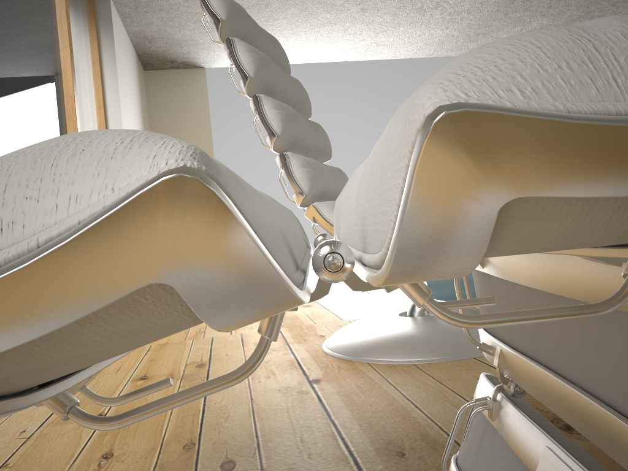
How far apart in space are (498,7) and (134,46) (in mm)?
3891

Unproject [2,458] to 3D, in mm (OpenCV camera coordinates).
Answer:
(-519, 399, 906)

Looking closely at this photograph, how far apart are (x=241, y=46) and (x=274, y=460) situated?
3.15 ft

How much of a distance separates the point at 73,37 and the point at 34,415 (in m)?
3.32

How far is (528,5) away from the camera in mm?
5770

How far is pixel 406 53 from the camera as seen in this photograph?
23.0 ft

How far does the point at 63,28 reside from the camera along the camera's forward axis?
11.6ft

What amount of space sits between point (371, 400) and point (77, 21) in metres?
3.90

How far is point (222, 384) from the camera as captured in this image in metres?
0.22

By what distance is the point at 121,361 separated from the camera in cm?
158

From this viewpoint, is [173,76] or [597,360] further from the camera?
[173,76]

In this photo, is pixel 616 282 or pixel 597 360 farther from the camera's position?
pixel 597 360

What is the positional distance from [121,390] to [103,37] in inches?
160

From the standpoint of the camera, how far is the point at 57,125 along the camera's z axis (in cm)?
319

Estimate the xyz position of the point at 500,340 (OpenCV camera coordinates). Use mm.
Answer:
(188, 122, 546)

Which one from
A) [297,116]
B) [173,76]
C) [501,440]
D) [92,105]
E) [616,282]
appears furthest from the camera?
[173,76]

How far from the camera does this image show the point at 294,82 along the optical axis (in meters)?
1.64

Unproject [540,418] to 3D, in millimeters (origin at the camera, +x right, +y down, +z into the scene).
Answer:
(212, 186, 508)

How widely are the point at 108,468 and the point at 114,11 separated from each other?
4769 millimetres

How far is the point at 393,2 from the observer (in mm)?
5344

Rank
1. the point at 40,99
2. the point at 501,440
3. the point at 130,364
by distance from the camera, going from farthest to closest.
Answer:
the point at 40,99 → the point at 130,364 → the point at 501,440

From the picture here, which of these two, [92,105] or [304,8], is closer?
[92,105]

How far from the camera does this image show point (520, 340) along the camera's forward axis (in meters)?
0.48
